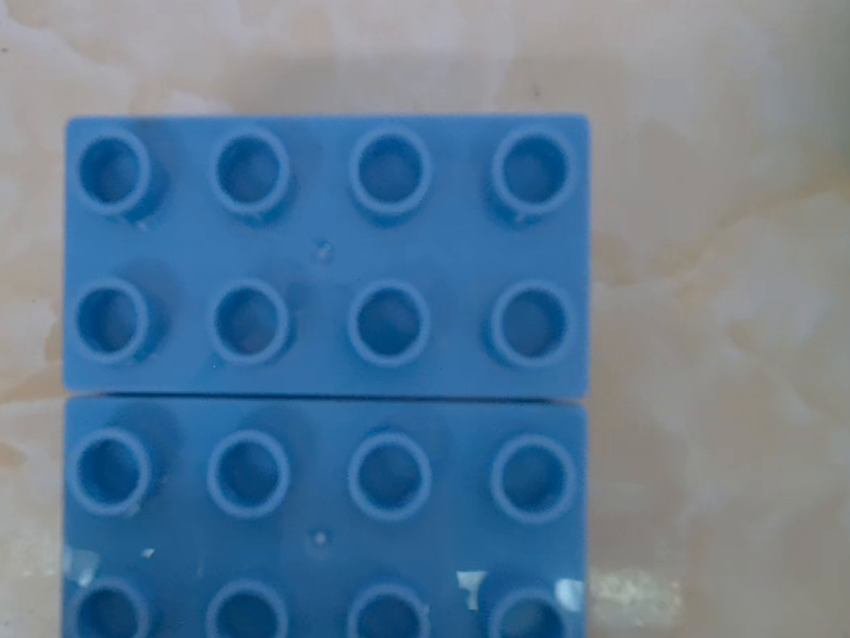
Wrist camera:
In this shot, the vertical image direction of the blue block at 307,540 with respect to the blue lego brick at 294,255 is down.
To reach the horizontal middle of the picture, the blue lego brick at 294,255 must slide right.
